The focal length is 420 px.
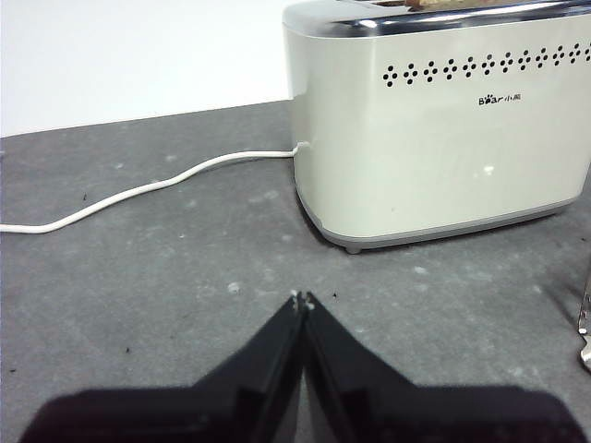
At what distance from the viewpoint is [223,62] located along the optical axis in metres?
0.707

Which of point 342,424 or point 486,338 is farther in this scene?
point 486,338

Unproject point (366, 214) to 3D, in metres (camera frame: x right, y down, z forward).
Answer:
(0.048, -0.006, 0.318)

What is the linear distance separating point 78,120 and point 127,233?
1.317 feet

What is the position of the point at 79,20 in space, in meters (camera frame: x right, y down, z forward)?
(-0.330, -0.299, 0.624)

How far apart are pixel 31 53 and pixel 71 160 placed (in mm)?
205

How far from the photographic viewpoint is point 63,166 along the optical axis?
550 millimetres

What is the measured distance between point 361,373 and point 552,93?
11.37 inches

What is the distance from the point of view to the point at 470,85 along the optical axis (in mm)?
274

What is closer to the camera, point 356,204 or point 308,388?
point 308,388

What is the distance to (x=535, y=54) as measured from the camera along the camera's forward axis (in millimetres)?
273

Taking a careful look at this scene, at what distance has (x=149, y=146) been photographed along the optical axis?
592 millimetres

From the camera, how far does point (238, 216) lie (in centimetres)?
41.3

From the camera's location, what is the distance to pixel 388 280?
0.318m

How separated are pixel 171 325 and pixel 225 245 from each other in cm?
9.5

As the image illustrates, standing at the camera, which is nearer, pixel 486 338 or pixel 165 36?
pixel 486 338

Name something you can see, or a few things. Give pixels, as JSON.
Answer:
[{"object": "white power cord", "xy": [149, 189]}]

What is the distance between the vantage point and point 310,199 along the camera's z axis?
35.5 cm
